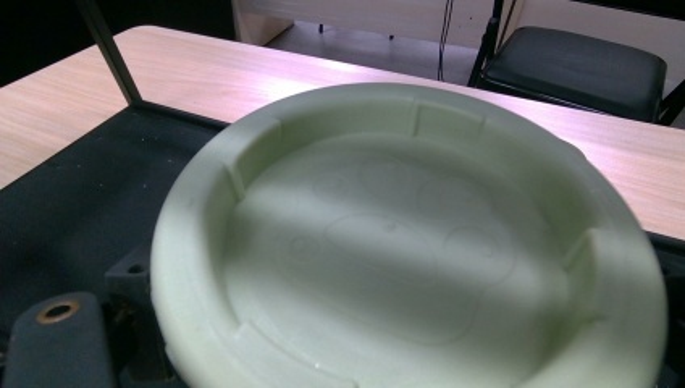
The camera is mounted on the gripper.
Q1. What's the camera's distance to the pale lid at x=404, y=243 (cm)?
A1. 8.8 cm.

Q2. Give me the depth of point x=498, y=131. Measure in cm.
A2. 10.1 cm.

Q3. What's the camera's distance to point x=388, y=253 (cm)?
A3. 8.6 cm.

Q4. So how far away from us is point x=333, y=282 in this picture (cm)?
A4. 8.0 cm.

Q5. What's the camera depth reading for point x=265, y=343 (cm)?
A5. 5.8 cm.

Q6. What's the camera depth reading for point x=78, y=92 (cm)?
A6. 36.8 cm.

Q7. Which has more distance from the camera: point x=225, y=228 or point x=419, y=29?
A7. Point x=419, y=29.

